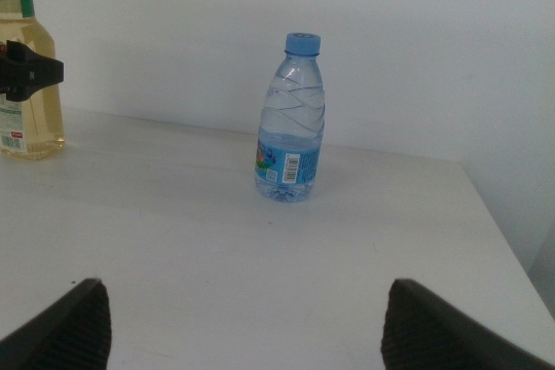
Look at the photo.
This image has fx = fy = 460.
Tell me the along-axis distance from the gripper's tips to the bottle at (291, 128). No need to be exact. 14 in
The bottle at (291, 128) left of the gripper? no
